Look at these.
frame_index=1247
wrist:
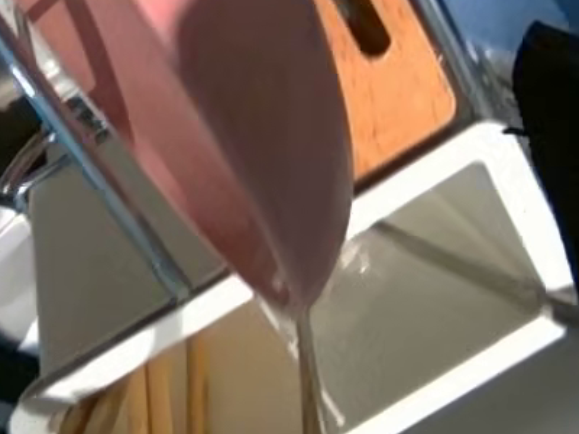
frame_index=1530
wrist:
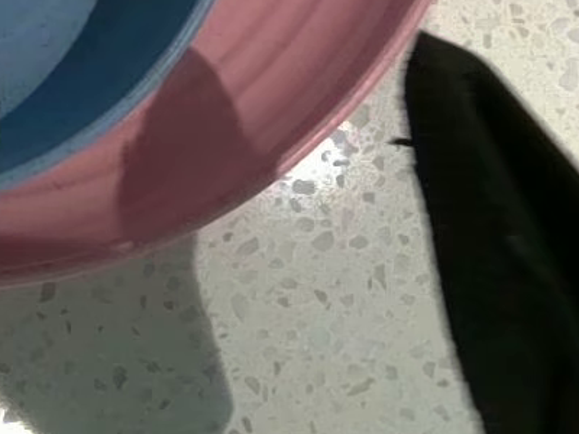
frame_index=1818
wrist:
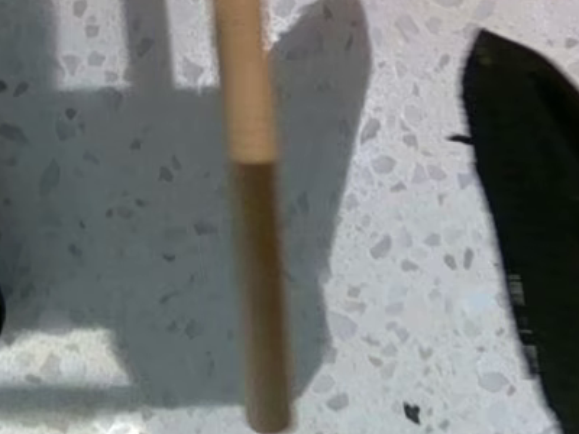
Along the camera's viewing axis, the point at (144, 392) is 158 millimeters out.
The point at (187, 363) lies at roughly 159 millimeters from the camera.
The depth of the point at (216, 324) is 158 millimeters.
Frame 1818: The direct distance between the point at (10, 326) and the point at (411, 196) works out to 69 millimeters.
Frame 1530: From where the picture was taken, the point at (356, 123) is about 196 millimeters away.
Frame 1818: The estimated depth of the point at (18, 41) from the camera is 139 millimeters.
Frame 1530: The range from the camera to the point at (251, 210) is 193 millimeters.
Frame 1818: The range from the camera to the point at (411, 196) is 161 millimeters.
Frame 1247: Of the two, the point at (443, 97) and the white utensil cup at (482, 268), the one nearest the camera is the point at (443, 97).
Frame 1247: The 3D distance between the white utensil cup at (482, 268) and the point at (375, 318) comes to 34 millimeters.
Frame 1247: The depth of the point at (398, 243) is 304 millimeters.
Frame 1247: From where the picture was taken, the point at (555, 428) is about 296 millimeters away.
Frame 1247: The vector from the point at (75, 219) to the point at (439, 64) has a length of 147 millimeters.
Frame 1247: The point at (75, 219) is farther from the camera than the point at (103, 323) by 63 millimeters.
